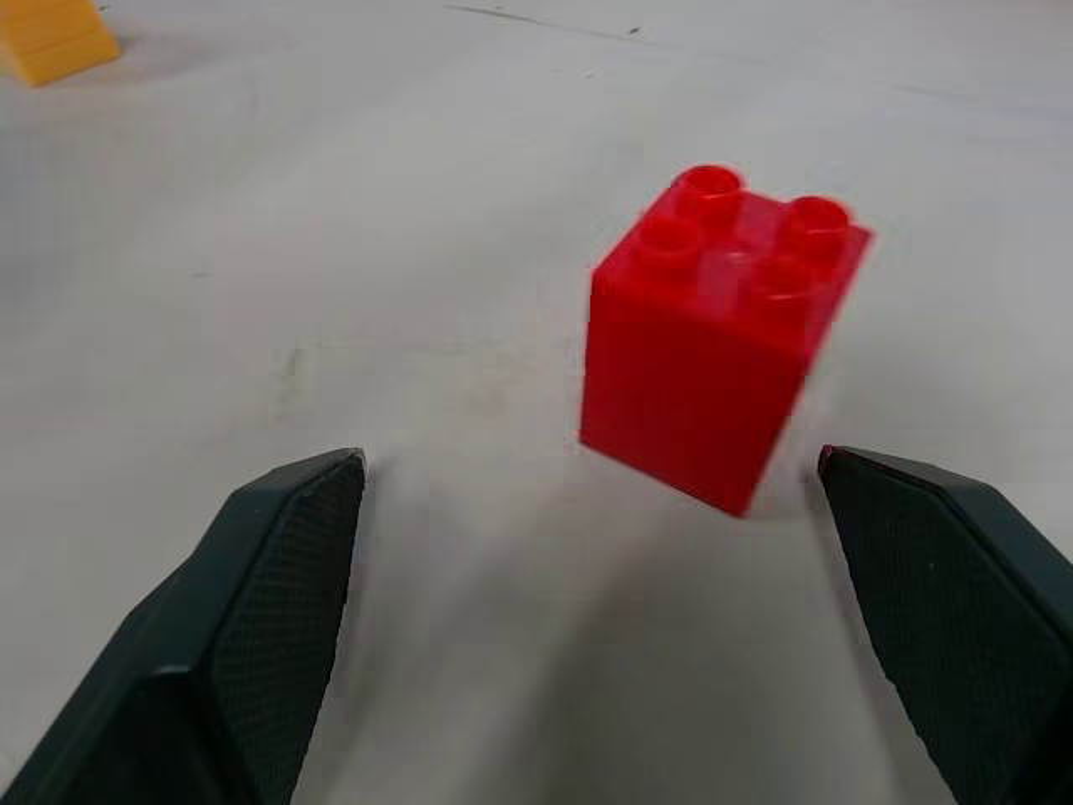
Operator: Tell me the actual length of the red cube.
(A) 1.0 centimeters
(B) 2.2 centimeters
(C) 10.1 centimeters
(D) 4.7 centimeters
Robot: (D)
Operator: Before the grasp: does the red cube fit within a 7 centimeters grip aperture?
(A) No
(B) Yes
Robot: (B)
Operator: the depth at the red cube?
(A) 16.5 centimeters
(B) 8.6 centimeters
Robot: (B)
